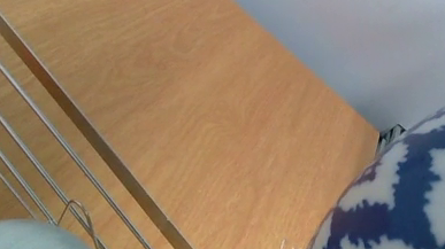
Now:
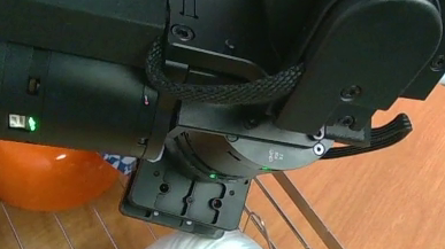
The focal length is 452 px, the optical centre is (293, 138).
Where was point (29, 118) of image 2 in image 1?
moved
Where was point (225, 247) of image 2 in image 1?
[38, 248]
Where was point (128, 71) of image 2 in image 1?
moved
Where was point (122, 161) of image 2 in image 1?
out of view
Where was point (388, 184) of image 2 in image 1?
[222, 161]
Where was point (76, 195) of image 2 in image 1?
out of view
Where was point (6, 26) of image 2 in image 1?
moved
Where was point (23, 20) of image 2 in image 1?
moved
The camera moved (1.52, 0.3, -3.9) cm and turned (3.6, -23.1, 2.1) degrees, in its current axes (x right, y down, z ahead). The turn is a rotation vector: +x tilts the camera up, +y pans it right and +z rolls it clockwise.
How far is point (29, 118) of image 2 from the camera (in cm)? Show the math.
Match in image 1: it moved, so can't triangulate
Estimated depth ≈ 14.3 cm
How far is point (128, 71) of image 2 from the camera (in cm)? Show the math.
Match in image 1: it moved, so can't triangulate
Estimated depth ≈ 14.7 cm
